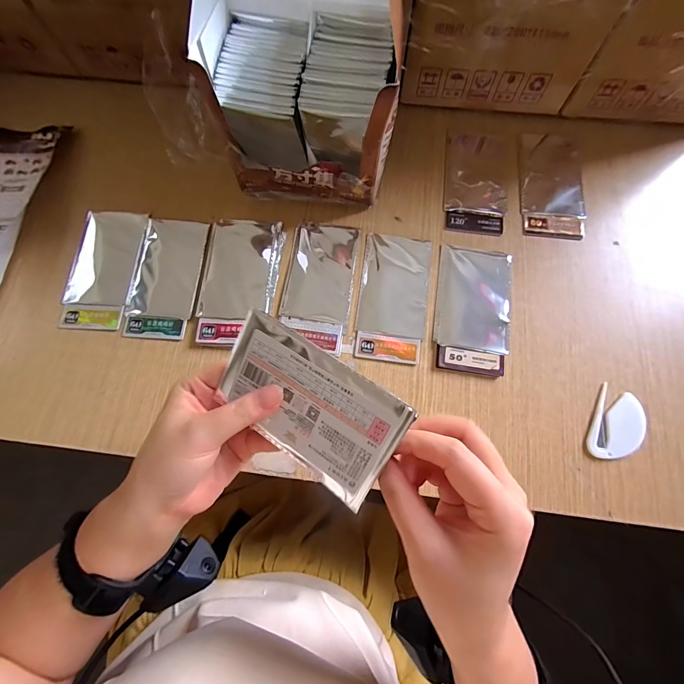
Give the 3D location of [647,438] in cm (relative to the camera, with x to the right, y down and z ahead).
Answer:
(29.2, 9.3, 32.7)

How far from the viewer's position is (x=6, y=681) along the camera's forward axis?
0.23 m

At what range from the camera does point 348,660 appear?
0.993 feet

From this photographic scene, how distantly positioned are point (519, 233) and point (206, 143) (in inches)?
15.48

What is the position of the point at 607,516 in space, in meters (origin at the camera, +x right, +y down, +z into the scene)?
(0.240, 0.158, 0.310)

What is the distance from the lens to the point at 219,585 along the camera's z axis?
37.4cm

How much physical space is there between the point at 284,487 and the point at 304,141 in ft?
1.50

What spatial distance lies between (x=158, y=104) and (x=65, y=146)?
0.14 metres

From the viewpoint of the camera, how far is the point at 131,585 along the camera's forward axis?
240 mm

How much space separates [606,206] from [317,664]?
536 millimetres

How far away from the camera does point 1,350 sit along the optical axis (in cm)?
36.5

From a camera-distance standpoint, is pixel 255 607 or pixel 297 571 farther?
pixel 297 571

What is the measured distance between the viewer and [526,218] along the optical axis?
1.306ft

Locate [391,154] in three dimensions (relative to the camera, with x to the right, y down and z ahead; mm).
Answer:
(62, -236, 431)

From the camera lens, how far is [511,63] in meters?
0.39

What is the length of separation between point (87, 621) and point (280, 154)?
1.495 feet

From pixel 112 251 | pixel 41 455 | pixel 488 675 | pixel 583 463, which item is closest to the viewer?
pixel 488 675

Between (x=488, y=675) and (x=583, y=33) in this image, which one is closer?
(x=488, y=675)

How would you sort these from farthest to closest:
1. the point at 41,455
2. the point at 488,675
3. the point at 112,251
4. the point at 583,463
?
the point at 41,455 > the point at 112,251 > the point at 583,463 > the point at 488,675

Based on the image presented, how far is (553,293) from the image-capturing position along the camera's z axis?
0.37 m

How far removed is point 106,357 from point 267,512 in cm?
30.0

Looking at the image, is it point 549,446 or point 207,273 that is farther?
point 207,273

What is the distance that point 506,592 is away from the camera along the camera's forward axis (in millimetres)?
174
